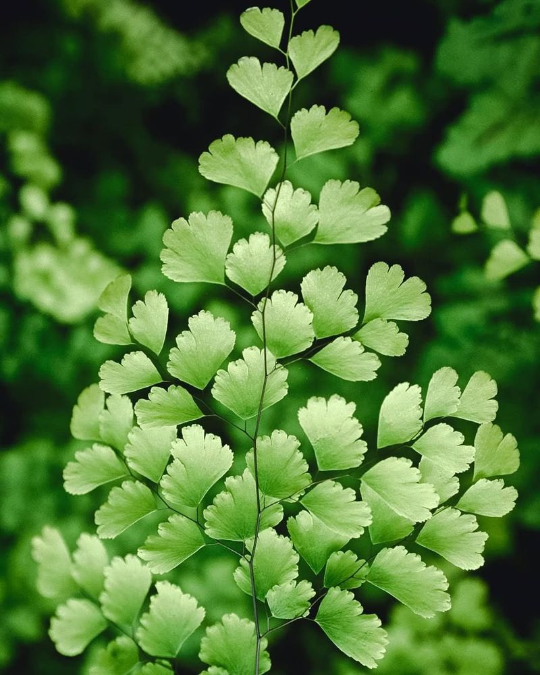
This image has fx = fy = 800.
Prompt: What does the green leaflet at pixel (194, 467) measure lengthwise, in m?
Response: approximately 0.015 m

